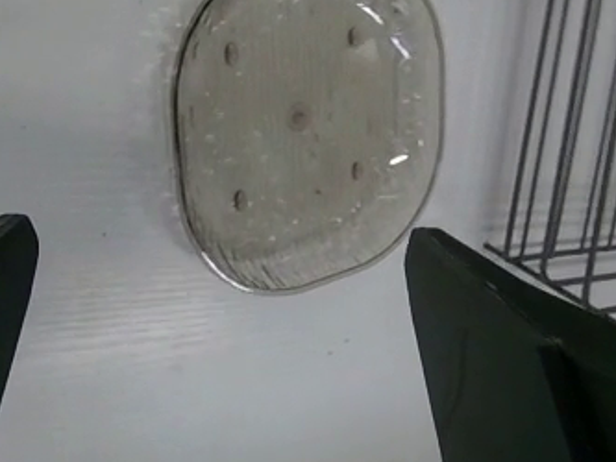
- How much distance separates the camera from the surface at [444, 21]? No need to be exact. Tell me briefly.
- About 36 centimeters.
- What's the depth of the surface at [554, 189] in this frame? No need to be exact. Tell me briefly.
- Approximately 45 centimeters.
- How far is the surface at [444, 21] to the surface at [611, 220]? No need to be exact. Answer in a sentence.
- I'd say 21 centimeters.
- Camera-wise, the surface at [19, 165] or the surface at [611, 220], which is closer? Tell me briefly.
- the surface at [19, 165]
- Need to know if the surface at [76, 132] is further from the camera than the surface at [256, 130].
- no
